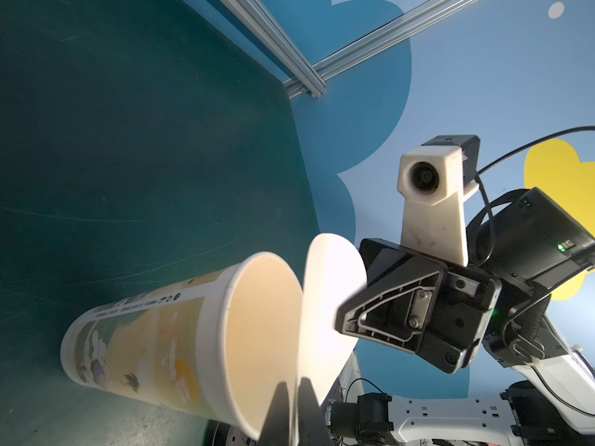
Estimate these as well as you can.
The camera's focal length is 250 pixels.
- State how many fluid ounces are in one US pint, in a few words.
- 16 fluid ounces
- Estimate the true distance between the spot seen at 328,309 and the cup seen at 158,331. Tell me briefly.
- Straight line: 3.5 inches.
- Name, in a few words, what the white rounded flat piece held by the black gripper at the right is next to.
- The open rim of the cup
- I want to know how far the cup seen at 158,331 is from the camera. Tell me briefly.
- 4.8 inches or so.
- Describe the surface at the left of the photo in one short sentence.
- It is a dark green, lightly scratched flat surface.
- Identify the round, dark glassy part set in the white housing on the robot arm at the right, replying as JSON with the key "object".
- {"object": "camera lens"}
- Which is at less depth: pixel 357,84 or the spot seen at 328,309? Tell me briefly.
- It looks like the spot seen at 328,309 is nearer.
